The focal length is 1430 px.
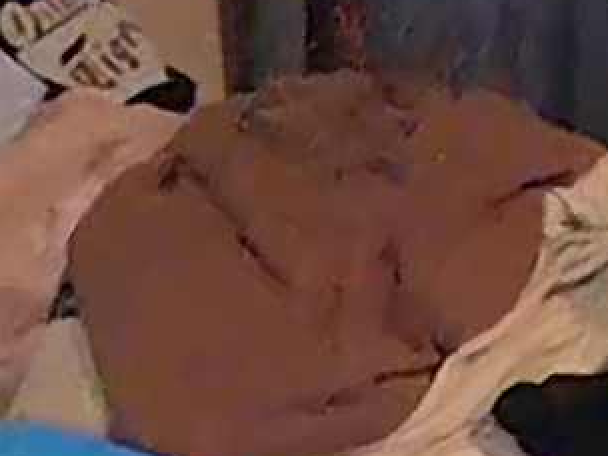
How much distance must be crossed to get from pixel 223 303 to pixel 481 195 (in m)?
0.139

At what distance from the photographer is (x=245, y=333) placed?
0.585 metres

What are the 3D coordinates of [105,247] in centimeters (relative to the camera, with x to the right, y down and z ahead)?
(-8.2, 0.8, 59.1)

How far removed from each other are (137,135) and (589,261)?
9.97 inches

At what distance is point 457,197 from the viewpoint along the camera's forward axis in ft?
2.158

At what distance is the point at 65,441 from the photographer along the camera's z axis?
21.10 inches

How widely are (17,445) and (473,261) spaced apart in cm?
23.1

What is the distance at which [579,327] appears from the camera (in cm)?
67.0

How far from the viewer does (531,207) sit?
65.8 centimetres

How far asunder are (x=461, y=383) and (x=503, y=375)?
0.031m

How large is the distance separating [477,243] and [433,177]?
0.123 feet

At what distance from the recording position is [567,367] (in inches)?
25.93

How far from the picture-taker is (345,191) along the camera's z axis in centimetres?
63.7

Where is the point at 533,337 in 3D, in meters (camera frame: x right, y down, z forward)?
(0.106, 0.050, 0.658)

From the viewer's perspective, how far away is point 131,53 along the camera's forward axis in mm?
871

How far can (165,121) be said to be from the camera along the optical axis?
775mm

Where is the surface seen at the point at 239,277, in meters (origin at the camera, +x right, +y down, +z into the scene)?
(-0.027, 0.020, 0.584)
